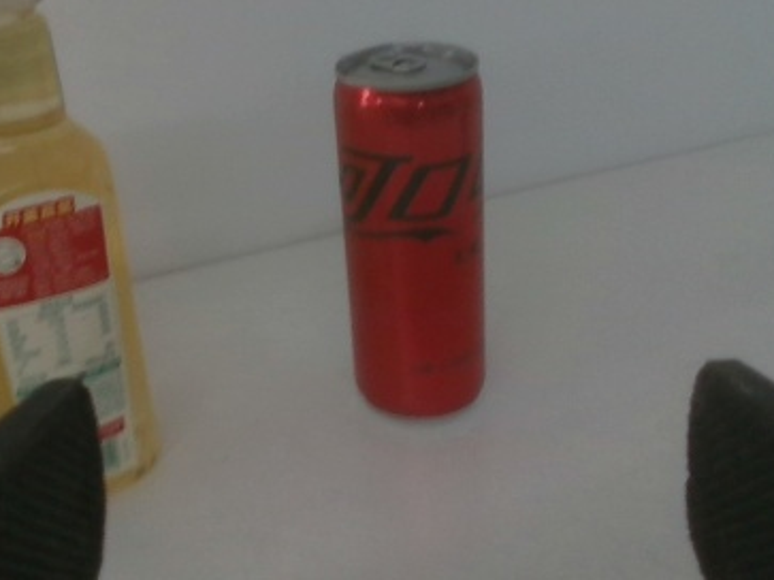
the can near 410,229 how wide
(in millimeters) about 53 millimeters
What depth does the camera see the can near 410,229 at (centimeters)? about 35.8 centimeters
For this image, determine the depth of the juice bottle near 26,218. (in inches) about 12.5 inches
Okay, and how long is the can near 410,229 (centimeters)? about 15.3 centimeters
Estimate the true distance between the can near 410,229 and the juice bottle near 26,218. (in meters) about 0.135 meters
